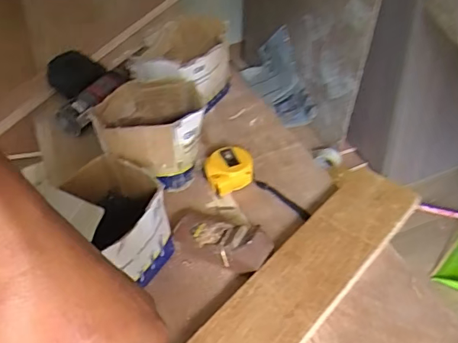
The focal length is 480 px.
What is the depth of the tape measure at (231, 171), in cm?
61.7
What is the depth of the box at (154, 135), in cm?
63.4
